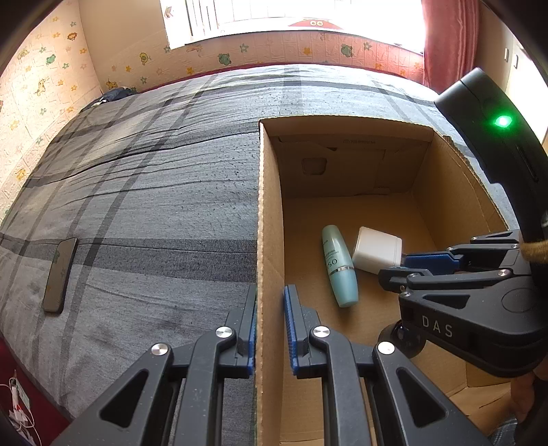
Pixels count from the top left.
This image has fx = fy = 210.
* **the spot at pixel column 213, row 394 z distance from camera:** 4.8 cm
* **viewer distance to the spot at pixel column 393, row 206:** 25.1 cm
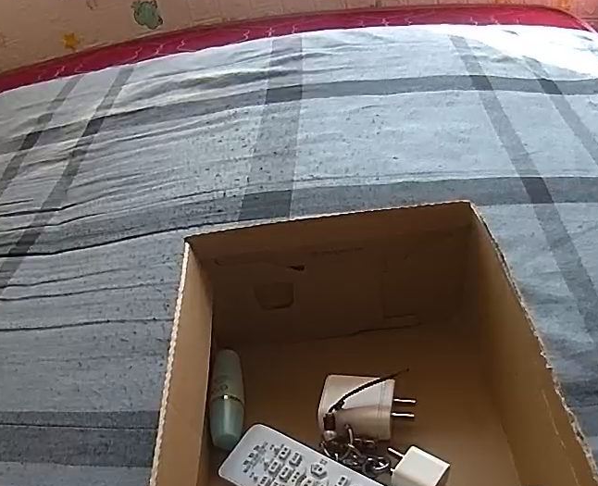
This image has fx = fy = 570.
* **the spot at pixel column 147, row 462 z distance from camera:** 38.8 cm
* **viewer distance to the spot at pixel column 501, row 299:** 36.2 cm
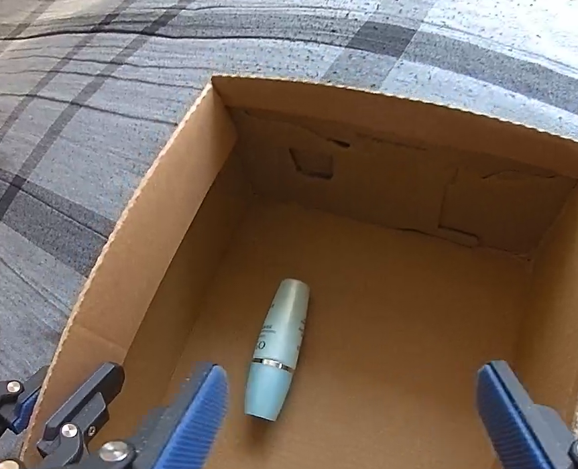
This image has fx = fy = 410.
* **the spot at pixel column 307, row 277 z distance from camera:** 27.4 cm
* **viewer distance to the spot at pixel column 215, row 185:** 25.7 cm
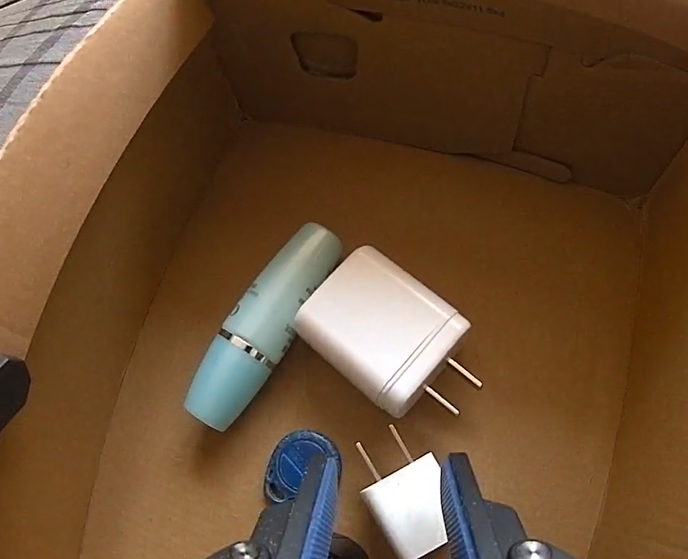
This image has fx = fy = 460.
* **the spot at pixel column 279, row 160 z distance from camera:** 22.0 cm
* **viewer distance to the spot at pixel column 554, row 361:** 16.6 cm
